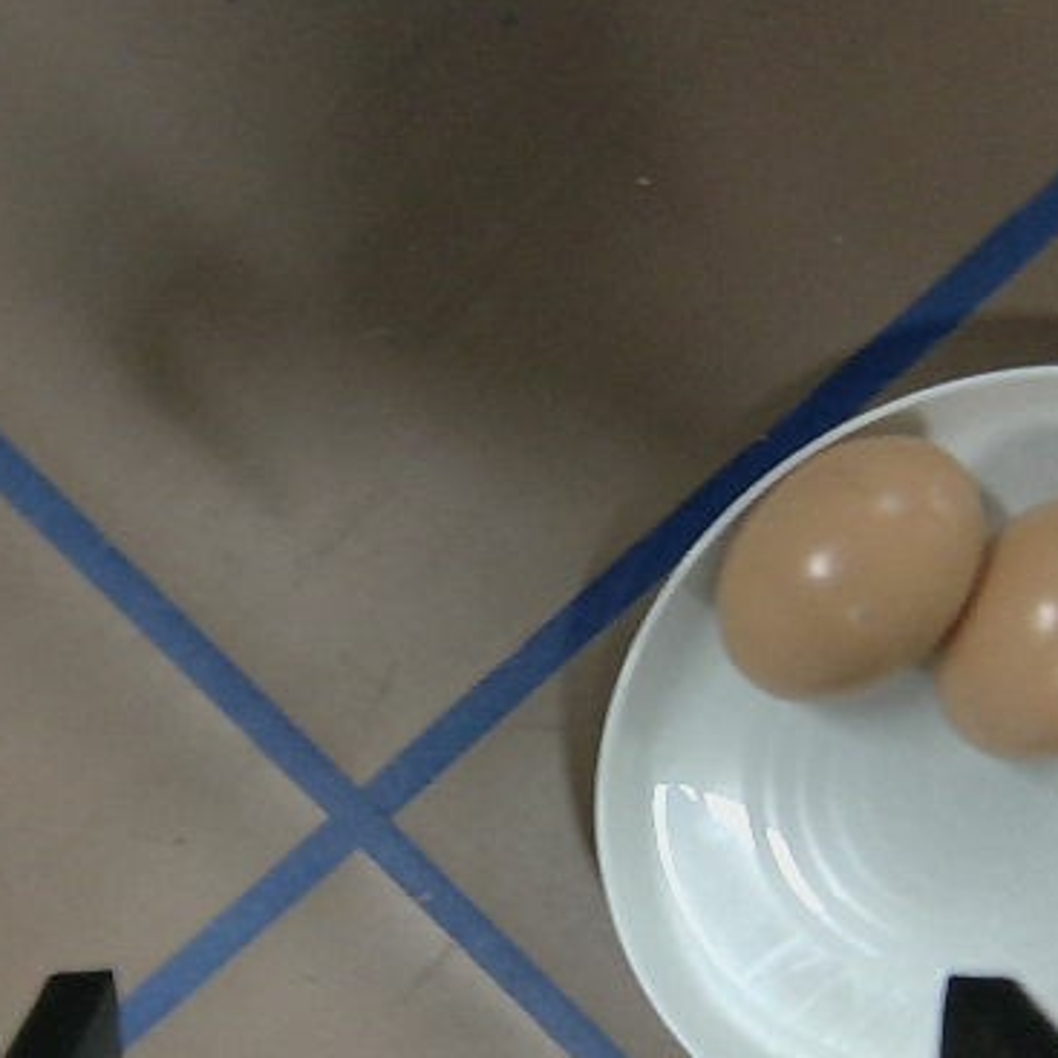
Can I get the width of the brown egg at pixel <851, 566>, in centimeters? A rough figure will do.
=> approximately 6 centimeters
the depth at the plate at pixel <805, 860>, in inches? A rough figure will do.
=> approximately 12 inches
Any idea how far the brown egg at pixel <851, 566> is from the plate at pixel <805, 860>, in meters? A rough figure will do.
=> approximately 0.08 meters
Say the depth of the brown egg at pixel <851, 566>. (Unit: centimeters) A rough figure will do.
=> approximately 25 centimeters
